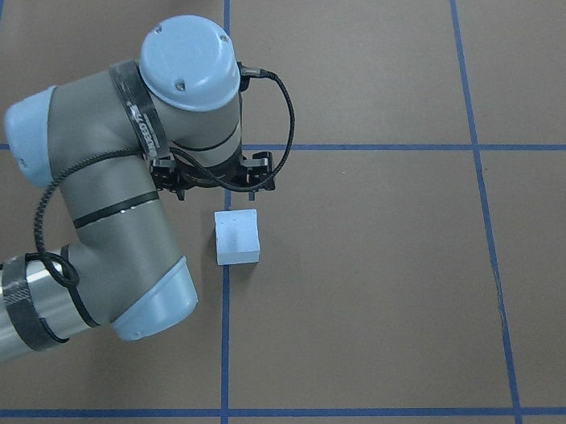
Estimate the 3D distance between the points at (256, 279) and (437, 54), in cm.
51.2
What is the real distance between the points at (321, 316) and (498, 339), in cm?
25.0
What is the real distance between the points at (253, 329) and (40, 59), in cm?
57.7
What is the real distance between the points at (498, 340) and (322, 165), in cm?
36.0
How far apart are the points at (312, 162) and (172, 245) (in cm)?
47.1
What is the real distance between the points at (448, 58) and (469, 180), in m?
0.23
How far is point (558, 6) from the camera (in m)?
1.00
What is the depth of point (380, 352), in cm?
78.9
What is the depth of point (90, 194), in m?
0.45
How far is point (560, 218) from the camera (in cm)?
86.0
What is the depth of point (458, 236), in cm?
85.2
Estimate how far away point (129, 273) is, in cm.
45.0
